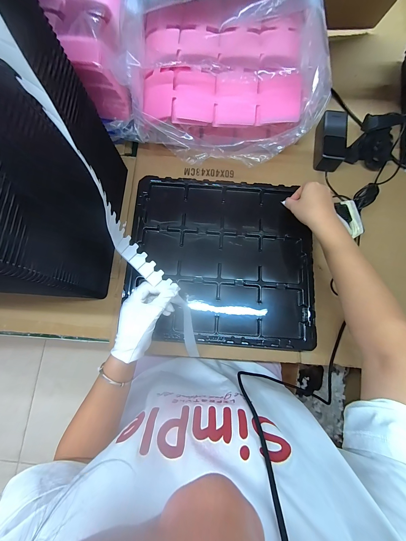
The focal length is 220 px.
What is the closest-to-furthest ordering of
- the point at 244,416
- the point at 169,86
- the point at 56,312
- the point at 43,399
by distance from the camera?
the point at 244,416, the point at 169,86, the point at 56,312, the point at 43,399

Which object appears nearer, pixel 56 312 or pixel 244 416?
pixel 244 416

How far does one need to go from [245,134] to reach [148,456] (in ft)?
2.089

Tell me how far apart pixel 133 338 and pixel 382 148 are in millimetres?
676

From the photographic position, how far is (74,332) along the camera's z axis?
48.4cm

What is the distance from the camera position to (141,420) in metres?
0.290

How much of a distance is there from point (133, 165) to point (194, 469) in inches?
23.32

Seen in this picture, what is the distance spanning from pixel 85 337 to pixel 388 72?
39.15 inches

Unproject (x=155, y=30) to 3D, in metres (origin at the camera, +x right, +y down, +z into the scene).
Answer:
(-0.097, -0.493, 0.458)

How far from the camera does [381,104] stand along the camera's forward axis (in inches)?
22.72

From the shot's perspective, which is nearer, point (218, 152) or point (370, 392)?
point (370, 392)

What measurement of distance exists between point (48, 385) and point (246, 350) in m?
1.154

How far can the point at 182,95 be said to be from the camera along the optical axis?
0.434m

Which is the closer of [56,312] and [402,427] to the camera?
[402,427]

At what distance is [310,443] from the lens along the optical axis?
25.7 cm

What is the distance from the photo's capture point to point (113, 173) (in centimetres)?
50.0

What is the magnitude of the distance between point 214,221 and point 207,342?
0.817ft

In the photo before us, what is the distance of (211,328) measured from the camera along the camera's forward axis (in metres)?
0.422

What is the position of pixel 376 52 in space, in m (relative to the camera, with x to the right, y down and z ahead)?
(0.461, -0.580, 0.590)

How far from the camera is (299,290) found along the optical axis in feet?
1.421

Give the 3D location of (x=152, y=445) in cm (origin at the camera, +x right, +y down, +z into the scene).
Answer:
(-5.8, 20.2, 25.7)

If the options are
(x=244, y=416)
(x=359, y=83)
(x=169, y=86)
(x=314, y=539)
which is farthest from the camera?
(x=359, y=83)

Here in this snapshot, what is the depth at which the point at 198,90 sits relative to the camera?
435mm
